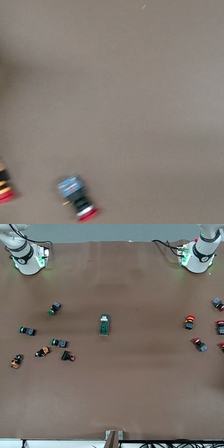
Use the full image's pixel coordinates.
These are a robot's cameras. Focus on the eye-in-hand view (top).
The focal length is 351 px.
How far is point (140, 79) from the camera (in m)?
0.621
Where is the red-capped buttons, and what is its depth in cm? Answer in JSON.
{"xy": [76, 198], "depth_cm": 59.5}
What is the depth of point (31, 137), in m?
0.620
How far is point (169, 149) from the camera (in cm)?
62.4
